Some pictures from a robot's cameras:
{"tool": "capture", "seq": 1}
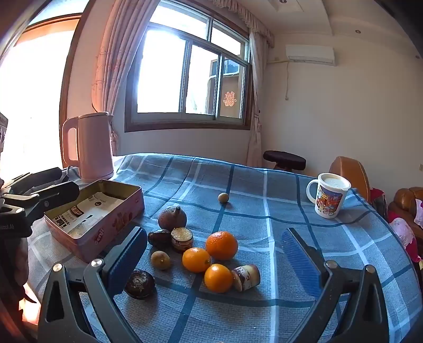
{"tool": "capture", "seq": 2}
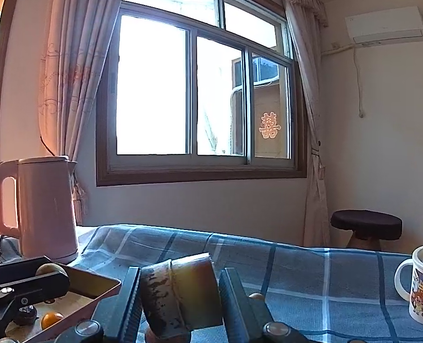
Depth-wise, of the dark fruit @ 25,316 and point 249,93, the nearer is the dark fruit @ 25,316.
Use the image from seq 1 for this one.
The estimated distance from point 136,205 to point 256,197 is 30.4 cm.
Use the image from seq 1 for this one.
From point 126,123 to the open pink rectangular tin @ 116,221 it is 112.9 cm.
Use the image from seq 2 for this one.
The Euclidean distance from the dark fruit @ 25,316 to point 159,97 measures 149.4 cm.
